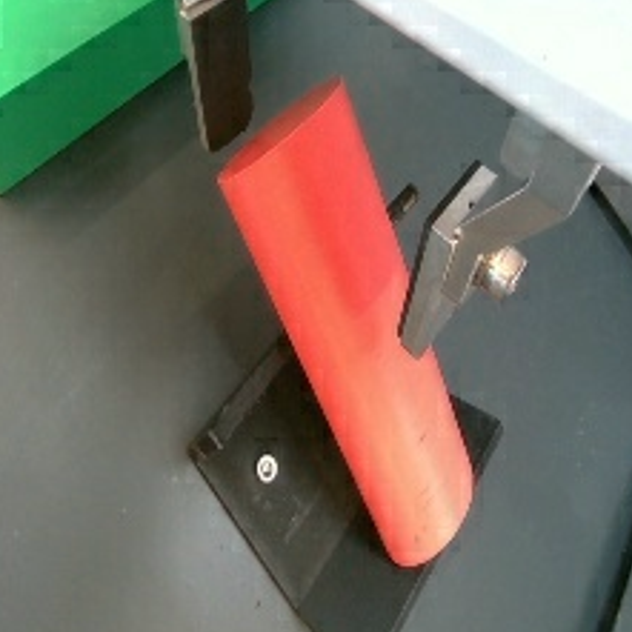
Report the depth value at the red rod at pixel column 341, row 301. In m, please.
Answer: About 0.15 m
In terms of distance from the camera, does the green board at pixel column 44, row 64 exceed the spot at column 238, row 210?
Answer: Yes
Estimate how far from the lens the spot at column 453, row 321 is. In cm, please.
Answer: About 29 cm
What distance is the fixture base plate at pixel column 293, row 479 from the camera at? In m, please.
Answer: About 0.22 m
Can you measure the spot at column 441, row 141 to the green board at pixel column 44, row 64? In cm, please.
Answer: About 25 cm
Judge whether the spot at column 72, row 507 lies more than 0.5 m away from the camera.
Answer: No
